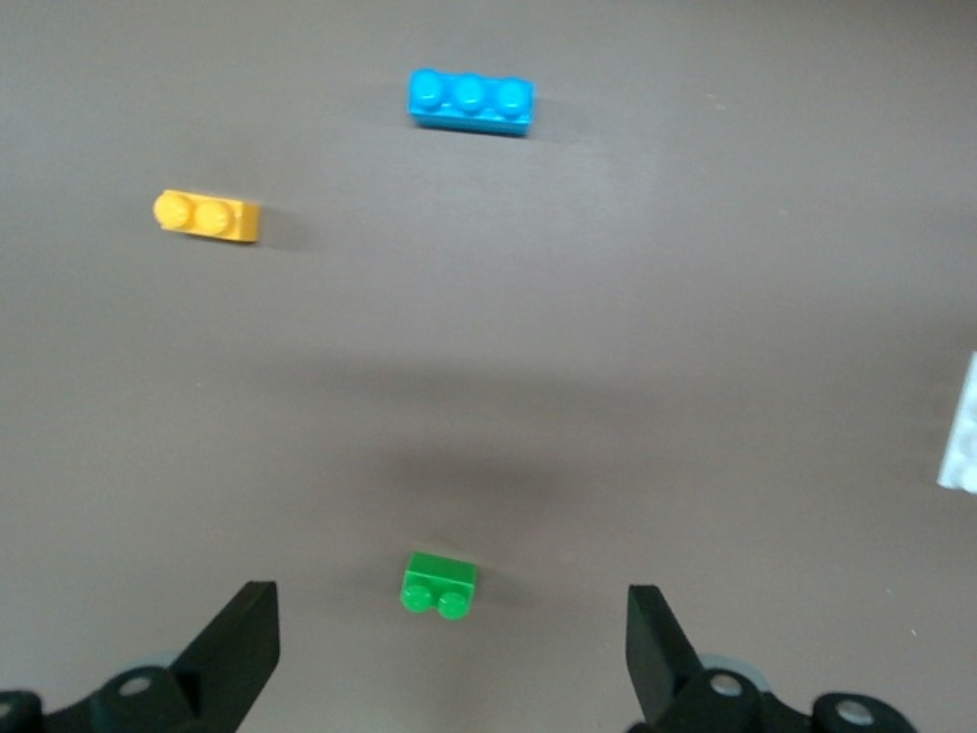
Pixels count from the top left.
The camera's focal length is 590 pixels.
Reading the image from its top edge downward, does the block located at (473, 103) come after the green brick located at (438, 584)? No.
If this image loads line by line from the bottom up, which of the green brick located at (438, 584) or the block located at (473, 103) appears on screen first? The green brick.
